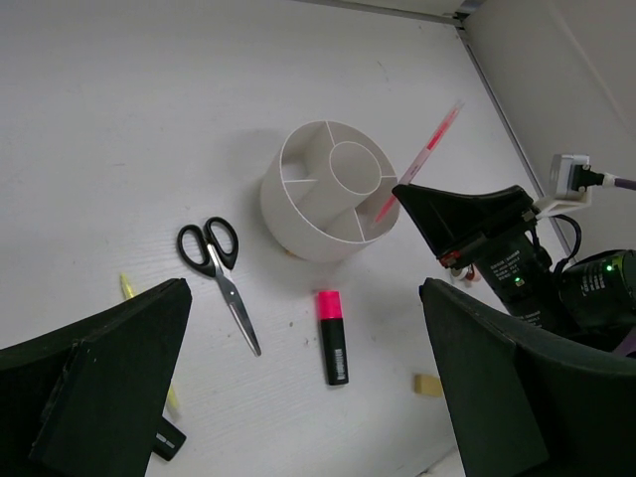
how far away is the scissors @ x=219, y=268 from the camera in this shot
(Unit: cm)
Around 42 cm.
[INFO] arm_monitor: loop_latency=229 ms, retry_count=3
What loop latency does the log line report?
229 ms
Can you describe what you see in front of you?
I see a white tabletop with a round, divided white holder, a pair of scissors and several pens or markers lying around it. Another black robot arm on the right is near the holder, with a reddish, see-through pen-like stick at its tip. My own dark gripper fingers show at the lower left and right.
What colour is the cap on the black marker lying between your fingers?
Bright pink
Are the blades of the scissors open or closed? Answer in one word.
Closed
